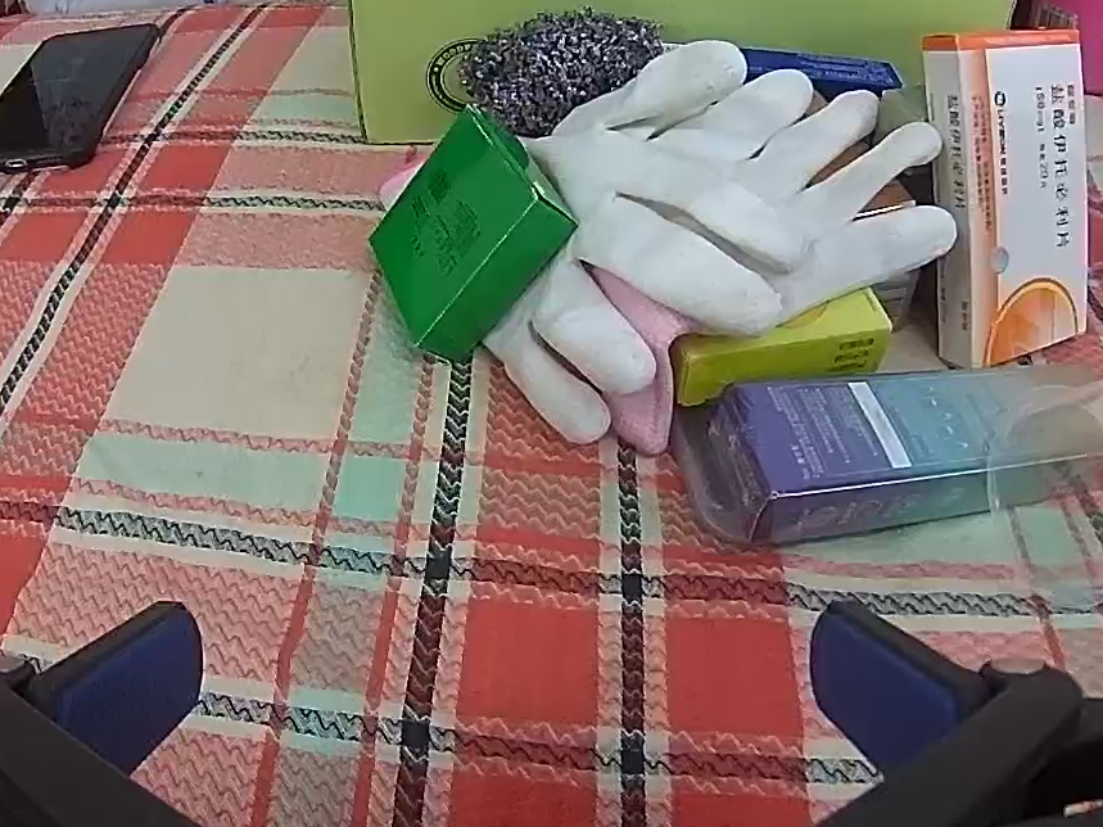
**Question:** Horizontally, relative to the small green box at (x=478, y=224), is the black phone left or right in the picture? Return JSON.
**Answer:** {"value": "left"}

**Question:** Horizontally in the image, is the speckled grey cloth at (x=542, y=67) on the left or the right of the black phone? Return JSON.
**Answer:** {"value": "right"}

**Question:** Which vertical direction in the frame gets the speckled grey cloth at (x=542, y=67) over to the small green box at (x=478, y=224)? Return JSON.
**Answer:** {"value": "down"}

